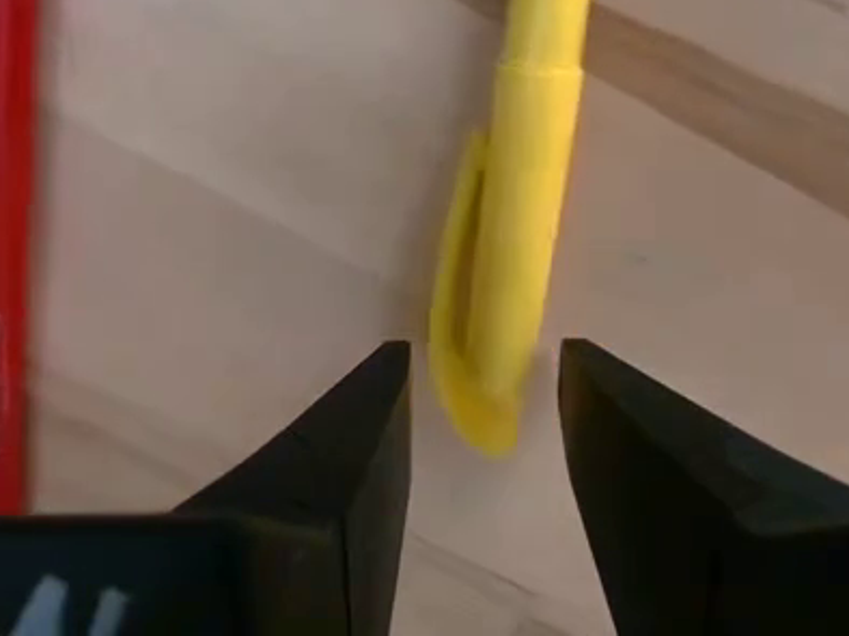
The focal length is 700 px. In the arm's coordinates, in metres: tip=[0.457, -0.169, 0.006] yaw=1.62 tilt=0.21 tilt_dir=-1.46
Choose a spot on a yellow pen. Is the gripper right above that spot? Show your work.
Yellow pen: at (520, 162)
Spot straight below the gripper: (492, 366)
Error right in the picture ≈ 0.003 m
Error up in the picture ≈ 0.033 m
Picture right, in the arm's axes = (cos(yaw), sin(yaw)) = (cos(1.62), sin(1.62)) = (-0.049, 0.999)
Picture up, in the arm's axes = (-sin(yaw), cos(yaw)) = (-0.999, -0.049)
Move = error right × picture right + error up × picture up = 0.003 × (-0.049, 0.999) + 0.033 × (-0.999, -0.049) = (-0.033, 0.001) m
Goal = tip + move = (0.457, -0.169) + (-0.033, 0.001) = (0.424, -0.168) m
Length of the move = √((-0.033)² + 0.001²) = 0.033 m
Lined up (within 0.02 m)? 0.033 ≥ 0.02, so no
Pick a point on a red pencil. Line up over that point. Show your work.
Red pencil: at (7, 184)
Spot straight below the gripper: (492, 366)
Error right in the picture ≈ -0.082 m
Error up in the picture ≈ 0.025 m
Picture right, in the arm's axes = (cos(yaw), sin(yaw)) = (cos(1.62), sin(1.62)) = (-0.049, 0.999)
Picture up, in the arm's axes = (-sin(yaw), cos(yaw)) = (-0.999, -0.049)
Move = error right × picture right + error up × picture up = -0.082 × (-0.049, 0.999) + 0.025 × (-0.999, -0.049) = (-0.021, -0.083) m
Goal = tip + move = (0.457, -0.169) + (-0.021, -0.083) = (0.436, -0.252) m
Length of the move = √((-0.021)² + (-0.083)²) = 0.086 m
Lined up before moving (within 0.02 m)? 0.086 ≥ 0.02, so no
